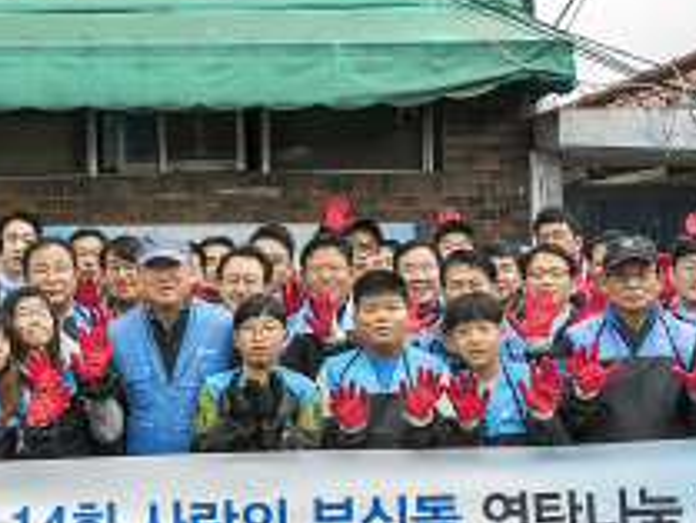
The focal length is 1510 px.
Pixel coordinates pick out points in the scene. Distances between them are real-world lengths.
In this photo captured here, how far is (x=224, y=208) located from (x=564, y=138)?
6.74ft

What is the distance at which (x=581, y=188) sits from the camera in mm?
10374

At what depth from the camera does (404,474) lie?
5.44m

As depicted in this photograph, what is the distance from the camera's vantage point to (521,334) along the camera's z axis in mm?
5912

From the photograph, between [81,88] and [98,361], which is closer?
[98,361]

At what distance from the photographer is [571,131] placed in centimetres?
946

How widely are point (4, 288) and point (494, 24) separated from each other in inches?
140

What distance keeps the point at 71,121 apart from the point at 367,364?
4.31 m

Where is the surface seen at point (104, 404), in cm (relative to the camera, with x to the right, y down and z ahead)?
(-87, 51, 538)

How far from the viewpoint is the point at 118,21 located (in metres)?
8.76

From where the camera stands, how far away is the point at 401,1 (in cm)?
964

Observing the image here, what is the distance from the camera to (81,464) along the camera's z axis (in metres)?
5.37

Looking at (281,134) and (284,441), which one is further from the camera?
(281,134)

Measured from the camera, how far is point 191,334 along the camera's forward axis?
18.9 feet

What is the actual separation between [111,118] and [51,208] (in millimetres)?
665

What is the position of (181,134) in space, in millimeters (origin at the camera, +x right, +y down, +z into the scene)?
(-1029, -786, 9370)

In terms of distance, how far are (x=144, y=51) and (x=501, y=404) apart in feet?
11.6

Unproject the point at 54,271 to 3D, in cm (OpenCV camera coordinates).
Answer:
(-116, 4, 595)

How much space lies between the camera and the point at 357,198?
9.52 meters

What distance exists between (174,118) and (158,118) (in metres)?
0.10
